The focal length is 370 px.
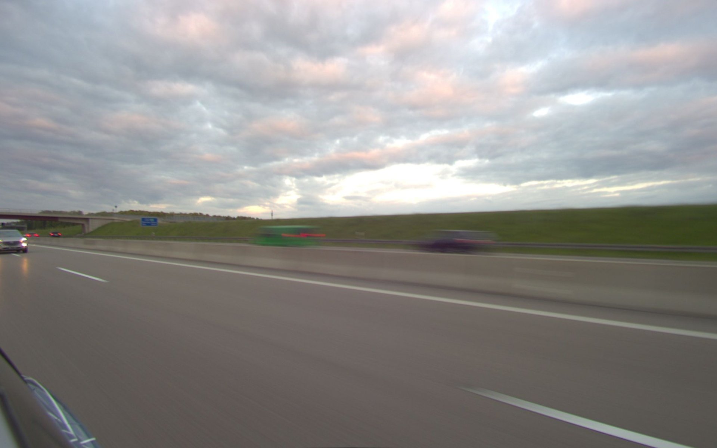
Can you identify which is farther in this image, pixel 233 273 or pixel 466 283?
pixel 233 273

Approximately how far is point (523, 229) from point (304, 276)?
2388 centimetres

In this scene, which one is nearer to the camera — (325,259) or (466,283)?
(466,283)

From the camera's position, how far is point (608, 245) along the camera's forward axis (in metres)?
21.7

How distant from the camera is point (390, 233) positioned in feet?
126

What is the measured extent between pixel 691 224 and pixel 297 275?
85.0 ft

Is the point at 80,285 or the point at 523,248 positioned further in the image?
the point at 523,248

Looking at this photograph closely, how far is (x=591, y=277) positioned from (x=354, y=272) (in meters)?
5.92

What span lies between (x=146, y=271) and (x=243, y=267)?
362cm

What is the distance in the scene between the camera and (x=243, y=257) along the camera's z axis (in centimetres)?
1511

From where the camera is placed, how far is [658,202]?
26.4 metres

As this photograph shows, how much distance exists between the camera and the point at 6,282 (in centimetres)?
1156

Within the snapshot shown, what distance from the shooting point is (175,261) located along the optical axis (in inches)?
729

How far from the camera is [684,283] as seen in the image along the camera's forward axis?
614 centimetres

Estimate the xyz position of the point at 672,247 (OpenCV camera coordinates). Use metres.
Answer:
(16.97, 1.27, 19.80)

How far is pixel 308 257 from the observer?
12494 millimetres

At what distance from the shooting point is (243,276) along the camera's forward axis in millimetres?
12079

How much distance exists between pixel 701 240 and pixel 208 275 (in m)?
27.5

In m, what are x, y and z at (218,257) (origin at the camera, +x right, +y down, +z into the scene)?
(-5.94, 1.48, 16.42)

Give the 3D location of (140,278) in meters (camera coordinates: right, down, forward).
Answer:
(-6.73, 1.73, 11.83)

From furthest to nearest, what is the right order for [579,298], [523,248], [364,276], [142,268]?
[523,248]
[142,268]
[364,276]
[579,298]

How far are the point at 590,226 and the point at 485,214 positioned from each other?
356 inches

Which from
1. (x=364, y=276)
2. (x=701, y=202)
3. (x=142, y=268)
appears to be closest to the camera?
(x=364, y=276)
